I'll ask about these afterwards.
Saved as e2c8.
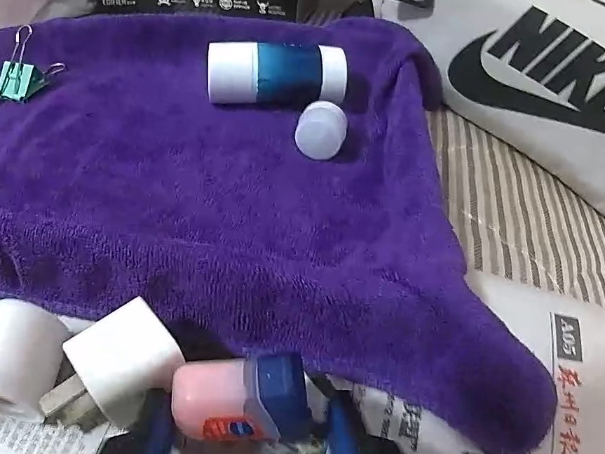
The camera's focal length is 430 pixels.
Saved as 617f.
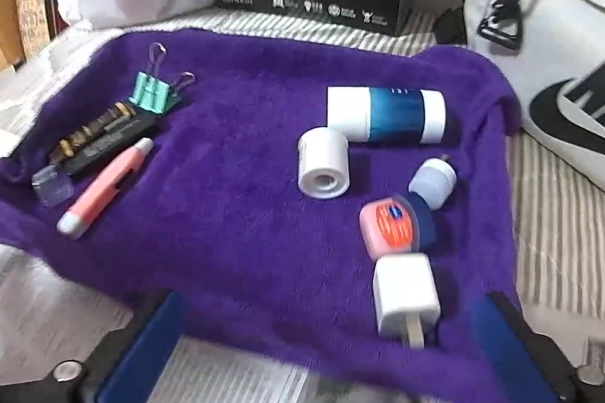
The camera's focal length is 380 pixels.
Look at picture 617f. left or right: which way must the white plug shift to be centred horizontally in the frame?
left
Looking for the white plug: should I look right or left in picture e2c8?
left
